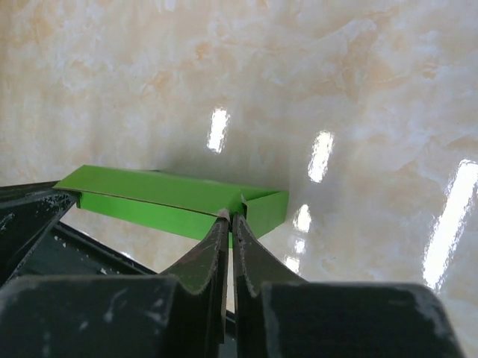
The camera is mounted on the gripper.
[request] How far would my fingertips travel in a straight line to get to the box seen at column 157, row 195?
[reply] ~4 cm.
